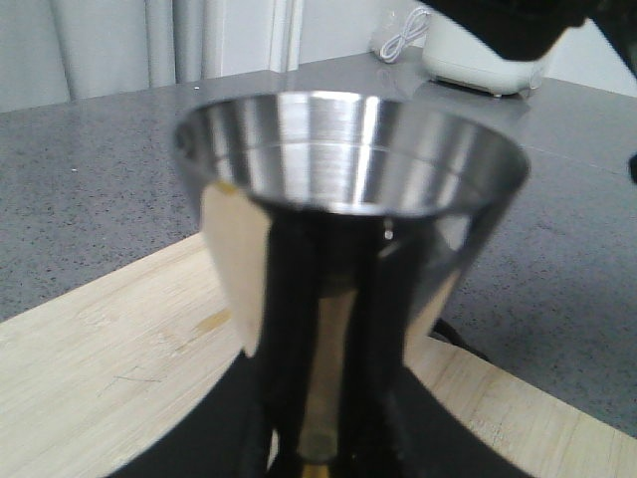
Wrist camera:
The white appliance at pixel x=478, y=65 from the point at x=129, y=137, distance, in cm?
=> 61.1 centimetres
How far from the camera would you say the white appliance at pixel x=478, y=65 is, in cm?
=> The depth is 84.9 centimetres.
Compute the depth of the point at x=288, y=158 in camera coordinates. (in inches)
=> It's about 3.4 inches away.
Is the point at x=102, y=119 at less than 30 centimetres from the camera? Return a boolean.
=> false
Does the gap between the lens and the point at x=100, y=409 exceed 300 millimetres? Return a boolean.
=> false
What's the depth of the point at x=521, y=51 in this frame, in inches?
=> Around 4.1 inches.
